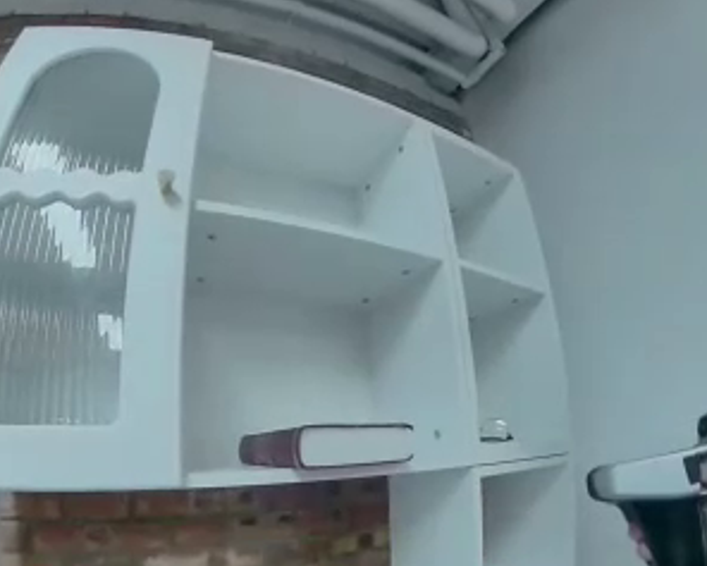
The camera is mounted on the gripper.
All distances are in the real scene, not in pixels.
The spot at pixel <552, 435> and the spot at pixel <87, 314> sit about seventy-eight centimetres from each other.
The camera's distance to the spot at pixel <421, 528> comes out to fifty-one centimetres.
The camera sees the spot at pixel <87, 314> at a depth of thirty centimetres.
